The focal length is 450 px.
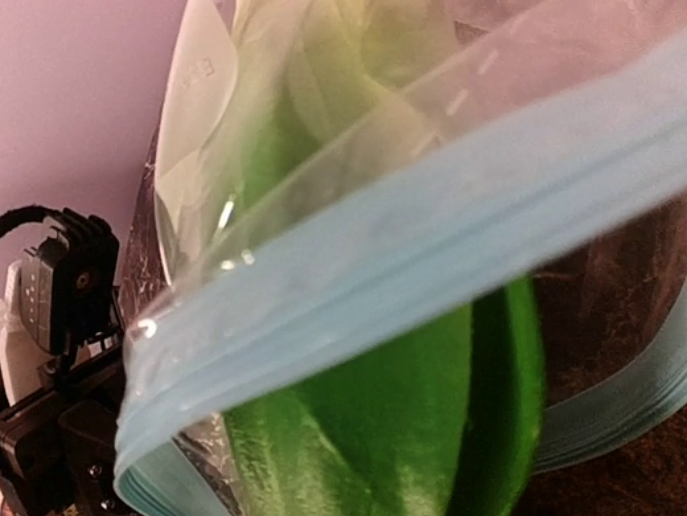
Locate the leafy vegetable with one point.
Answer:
(362, 475)

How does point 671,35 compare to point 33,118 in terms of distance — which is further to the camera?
point 33,118

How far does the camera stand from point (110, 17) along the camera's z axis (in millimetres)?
483

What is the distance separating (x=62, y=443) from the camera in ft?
0.504

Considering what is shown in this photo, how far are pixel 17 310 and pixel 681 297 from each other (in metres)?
0.220

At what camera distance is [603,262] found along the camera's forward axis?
4.01 inches

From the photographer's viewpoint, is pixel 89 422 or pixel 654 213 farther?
pixel 89 422

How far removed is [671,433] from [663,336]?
0.91 inches

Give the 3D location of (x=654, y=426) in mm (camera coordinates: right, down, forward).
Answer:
(73, 39, 84)

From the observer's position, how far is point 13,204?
484 mm

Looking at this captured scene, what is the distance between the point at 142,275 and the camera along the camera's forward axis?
46.1 centimetres

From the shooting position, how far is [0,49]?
0.415 meters

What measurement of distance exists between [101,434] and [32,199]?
487 mm

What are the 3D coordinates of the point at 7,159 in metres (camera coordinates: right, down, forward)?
(-0.433, -0.129, 0.463)

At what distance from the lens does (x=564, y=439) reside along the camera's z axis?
3.98 inches

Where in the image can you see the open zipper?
(481, 237)

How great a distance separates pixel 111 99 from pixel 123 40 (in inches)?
3.24

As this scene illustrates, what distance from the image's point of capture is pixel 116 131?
1.762 feet
